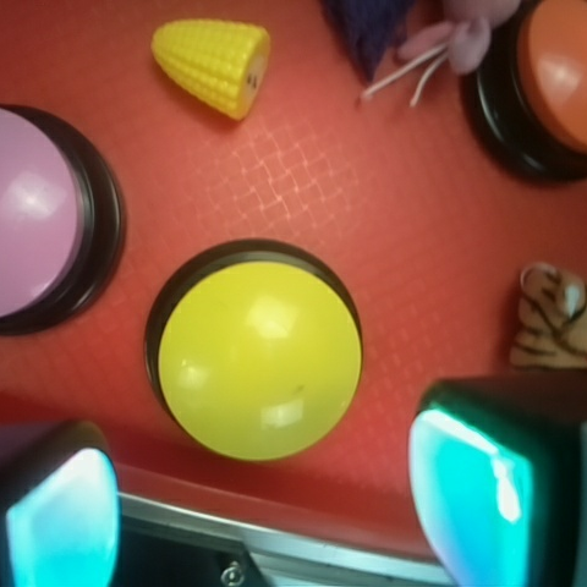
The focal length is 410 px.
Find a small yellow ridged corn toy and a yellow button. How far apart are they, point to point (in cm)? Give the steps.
Small yellow ridged corn toy: pixel (213, 58), depth ≈ 13.4 cm
Yellow button: pixel (259, 357), depth ≈ 13.5 cm
Gap across the image ≈ 10.3 cm
Depth gap = 13.5 - 13.4 = 0.1 cm
Distance = sqrt(gap across the image^2 + depth gap^2) = sqrt(10.3^2 + 0.1^2) = 10.3 cm
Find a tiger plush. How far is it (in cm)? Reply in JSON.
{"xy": [564, 317], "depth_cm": 15.2}
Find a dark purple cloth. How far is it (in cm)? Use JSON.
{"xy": [371, 25], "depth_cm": 15.1}
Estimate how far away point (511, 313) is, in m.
0.182
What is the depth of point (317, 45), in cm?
16.4
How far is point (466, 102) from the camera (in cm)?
17.3
